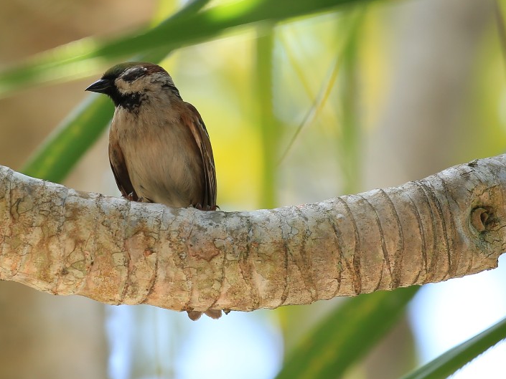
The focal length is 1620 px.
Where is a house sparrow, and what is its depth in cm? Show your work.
Position in the image: (158, 142)
Endpoints: (120, 63), (220, 312)
Size in pixels = sqrt((220 - 120)**2 + (312 - 63)**2) = 268 px
Actual size ~ 13.0 cm
Depth = focal length * actual size / size in pixels = 1620 * 13.0 / 268 = 78.6 cm
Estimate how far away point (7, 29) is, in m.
0.75
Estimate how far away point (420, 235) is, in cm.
45.2
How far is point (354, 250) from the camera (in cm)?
45.2
